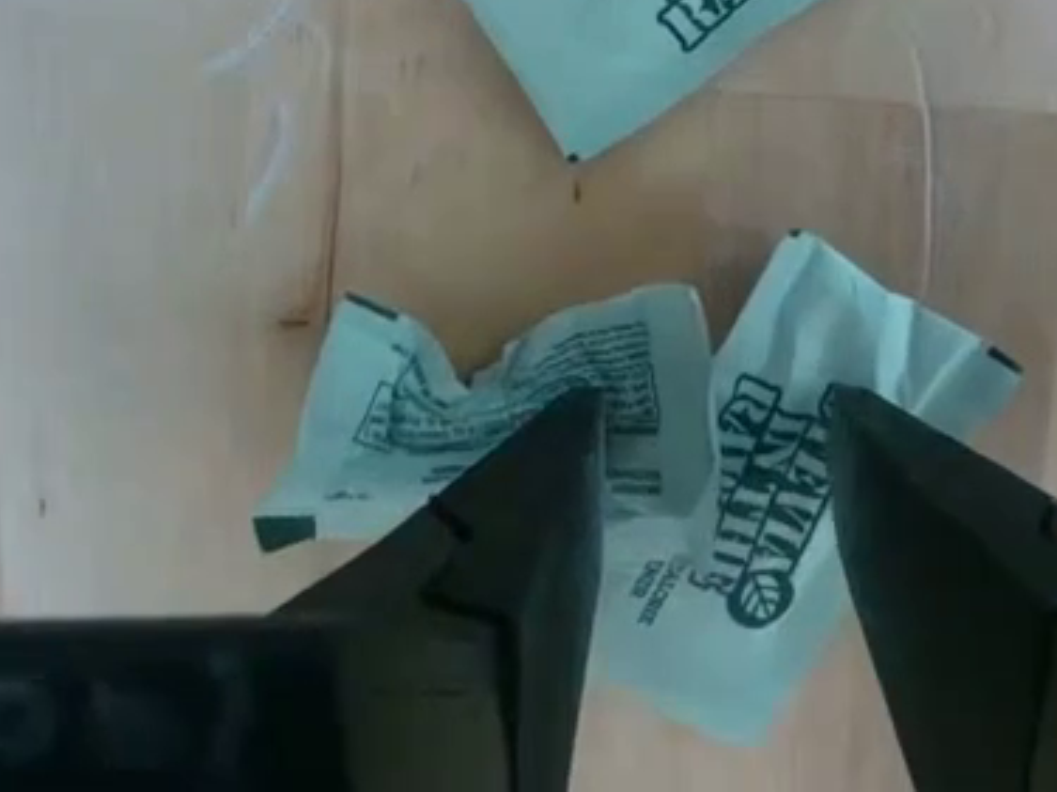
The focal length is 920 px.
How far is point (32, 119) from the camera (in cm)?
11.0
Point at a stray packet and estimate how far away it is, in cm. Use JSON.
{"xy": [720, 621], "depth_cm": 10.7}
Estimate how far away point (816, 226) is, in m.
0.108
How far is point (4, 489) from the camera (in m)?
0.118
